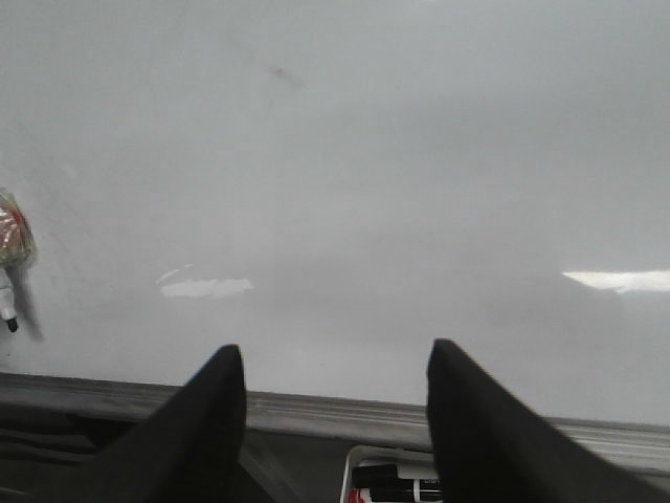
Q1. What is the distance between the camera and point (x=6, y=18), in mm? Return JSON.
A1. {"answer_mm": 326}

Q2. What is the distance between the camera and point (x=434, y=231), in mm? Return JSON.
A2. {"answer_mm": 237}

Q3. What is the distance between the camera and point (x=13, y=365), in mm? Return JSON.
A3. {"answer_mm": 342}

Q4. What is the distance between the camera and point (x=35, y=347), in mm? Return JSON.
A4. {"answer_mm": 334}

